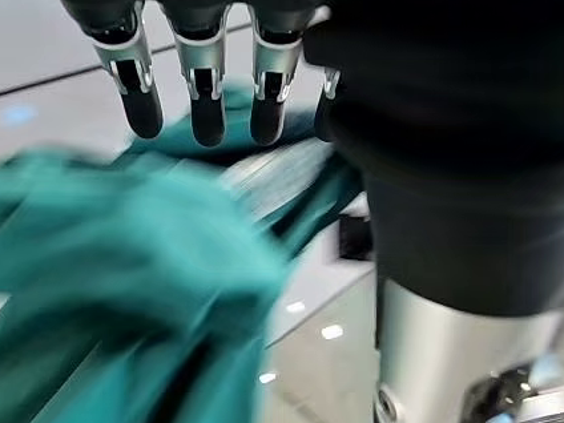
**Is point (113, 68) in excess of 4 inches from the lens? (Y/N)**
Y

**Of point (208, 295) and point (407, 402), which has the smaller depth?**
point (407, 402)

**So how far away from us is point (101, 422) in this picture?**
5.6 inches

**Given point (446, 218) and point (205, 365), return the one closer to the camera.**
point (446, 218)

